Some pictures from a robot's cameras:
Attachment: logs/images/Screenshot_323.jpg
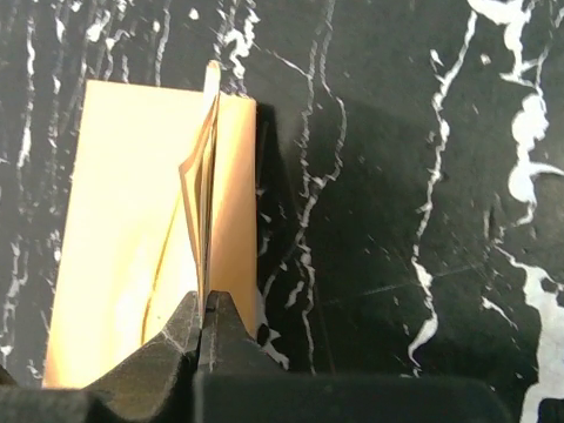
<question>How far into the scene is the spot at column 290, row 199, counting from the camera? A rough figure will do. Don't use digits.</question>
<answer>one hundred ninety-four millimetres</answer>
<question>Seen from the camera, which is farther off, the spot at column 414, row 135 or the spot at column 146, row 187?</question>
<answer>the spot at column 146, row 187</answer>
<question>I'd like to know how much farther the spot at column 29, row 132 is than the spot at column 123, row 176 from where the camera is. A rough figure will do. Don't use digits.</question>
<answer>seventy-one millimetres</answer>
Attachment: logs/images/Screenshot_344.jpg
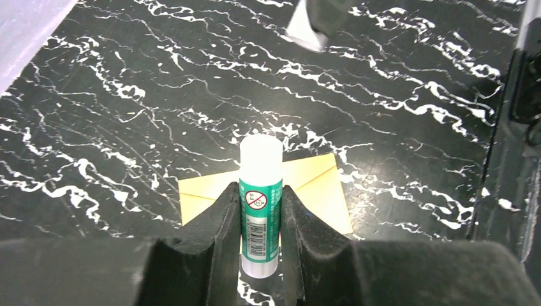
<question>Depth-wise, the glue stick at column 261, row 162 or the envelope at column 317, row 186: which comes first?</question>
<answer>the glue stick</answer>
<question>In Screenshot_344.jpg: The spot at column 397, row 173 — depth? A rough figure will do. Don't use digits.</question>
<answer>three hundred eighty-eight millimetres</answer>
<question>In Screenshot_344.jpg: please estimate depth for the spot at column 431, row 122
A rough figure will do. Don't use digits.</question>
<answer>four hundred nine millimetres</answer>
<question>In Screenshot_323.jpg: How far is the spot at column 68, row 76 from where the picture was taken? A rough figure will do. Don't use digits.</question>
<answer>two hundred ninety-eight millimetres</answer>
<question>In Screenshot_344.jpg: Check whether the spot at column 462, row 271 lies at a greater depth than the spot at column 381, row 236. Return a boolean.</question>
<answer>false</answer>
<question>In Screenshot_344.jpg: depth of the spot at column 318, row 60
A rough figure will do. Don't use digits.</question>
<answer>four hundred thirty-nine millimetres</answer>
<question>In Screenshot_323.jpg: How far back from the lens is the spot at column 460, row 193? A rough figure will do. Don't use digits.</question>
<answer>one hundred fifty-seven millimetres</answer>
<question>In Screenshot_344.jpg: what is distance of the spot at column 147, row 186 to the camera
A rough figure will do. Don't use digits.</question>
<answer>three hundred eighty-two millimetres</answer>
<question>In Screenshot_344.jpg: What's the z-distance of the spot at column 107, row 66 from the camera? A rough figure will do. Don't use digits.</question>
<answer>four hundred thirty-five millimetres</answer>
